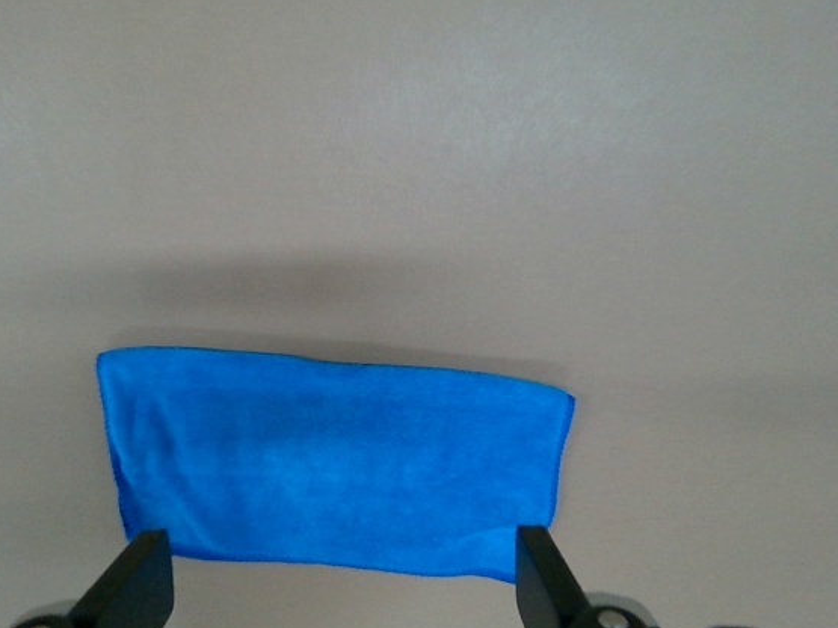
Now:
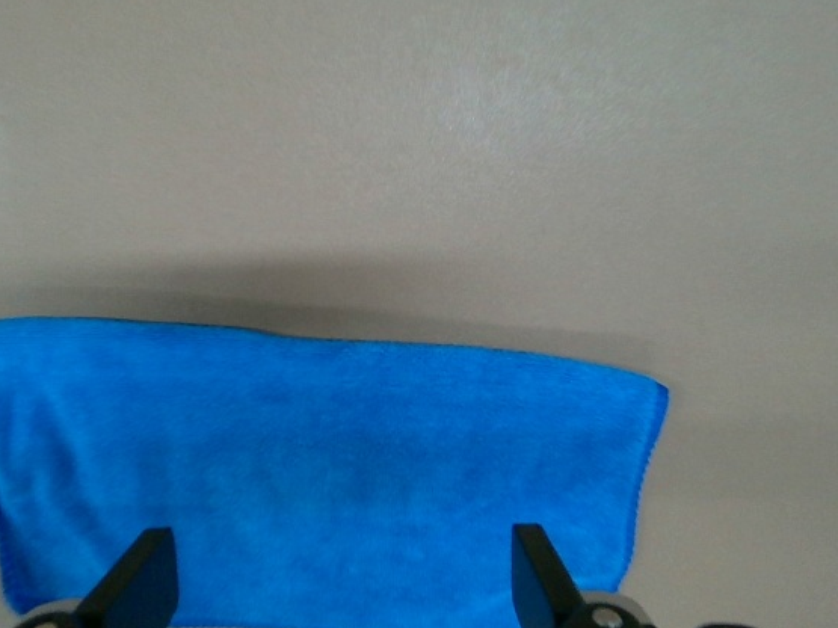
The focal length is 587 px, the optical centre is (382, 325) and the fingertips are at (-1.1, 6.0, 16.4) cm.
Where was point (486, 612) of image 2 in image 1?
[456, 550]
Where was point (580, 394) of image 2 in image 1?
[517, 402]
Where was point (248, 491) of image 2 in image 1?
[292, 466]
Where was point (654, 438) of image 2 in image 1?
[566, 431]
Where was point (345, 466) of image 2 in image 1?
[359, 449]
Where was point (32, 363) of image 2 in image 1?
[149, 377]
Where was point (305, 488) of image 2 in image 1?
[332, 464]
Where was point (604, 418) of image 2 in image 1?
[533, 418]
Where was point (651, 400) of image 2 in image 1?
[563, 406]
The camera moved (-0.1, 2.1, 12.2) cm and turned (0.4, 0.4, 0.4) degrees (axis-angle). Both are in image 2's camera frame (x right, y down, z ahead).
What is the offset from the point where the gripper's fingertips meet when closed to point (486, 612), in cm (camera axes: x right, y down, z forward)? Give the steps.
In image 1: (456, 550)
Lens distortion: small
With the camera's turn undone = (456, 550) rotated by (-0.4, -0.4, -0.4) degrees = (454, 554)
Shift in y = 554 - 612 = -58 px
Pixels from centre = 554 - 325 = 229 px
Depth = (focal length × move down - pixels from centre × move ahead) / shift = (587 × 2.1 - 229 × 12.2) / (-58) = (1232.7 - 2793.8) / (-58) = -1561.1 / (-58) = 26.9 cm
Right of the camera ≈ 4.8 cm
Down from the camera ≈ 13.3 cm
From the fingertips = (right, down, depth) - fingertips = (4.8, 13.3, 26.9) - (-1.1, 6.0, 16.4) = (5.9, 7.3, 10.5) cm
Between the fingers? no
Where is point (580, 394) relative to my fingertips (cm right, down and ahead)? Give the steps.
In image 1: (517, 402)
Lens distortion: small
With the camera's turn undone = (517, 402) rotated by (-0.4, -0.4, -0.4) degrees = (513, 405)
Shift in x = 513 - 580 = -67 px
Pixels from centre = 513 - 382 = 131 px
Depth = (focal length × move right - pixels from centre × move ahead) / shift = (587 × (-0.1) - 131 × 12.2) / (-67) = (-58.7 - 1598.2) / (-67) = -1656.9 / (-67) = 24.7 cm
Right of the camera = (x - centre x) × depth / focal length = (580 - 382) × 24.7 / 587 = 8.3 cm
Down from the camera = (y - centre y) × depth / focal length = (394 - 325) × 24.7 / 587 = 2.9 cm
From the fingertips = (right, down, depth) - fingertips = (8.3, 2.9, 24.7) - (-1.1, 6.0, 16.4) = (9.4, -3.1, 8.3) cm
Between the fingers? no
